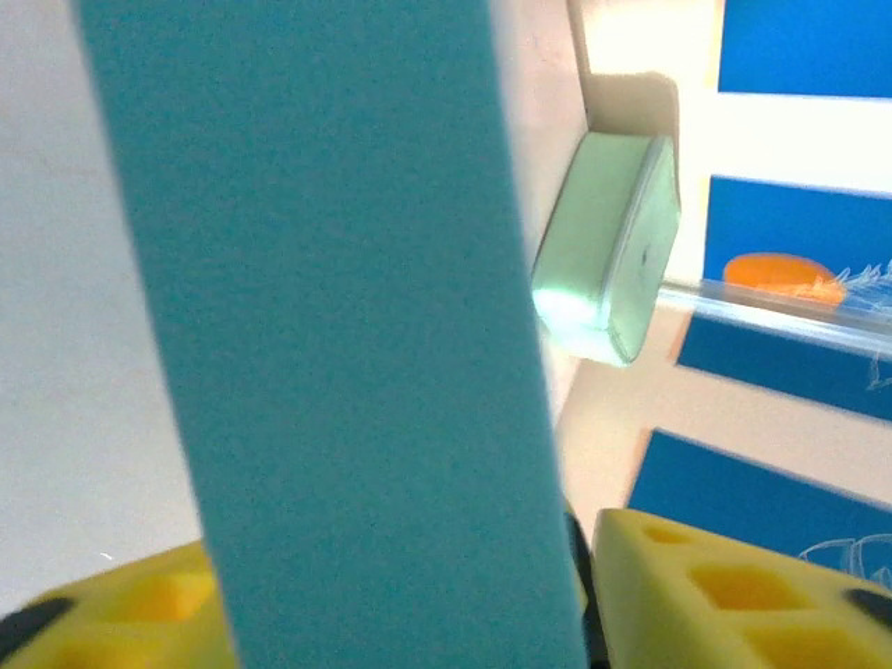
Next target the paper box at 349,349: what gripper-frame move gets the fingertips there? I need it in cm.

1 left, 5 up, 2 back

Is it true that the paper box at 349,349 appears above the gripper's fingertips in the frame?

yes

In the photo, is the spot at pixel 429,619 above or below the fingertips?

below

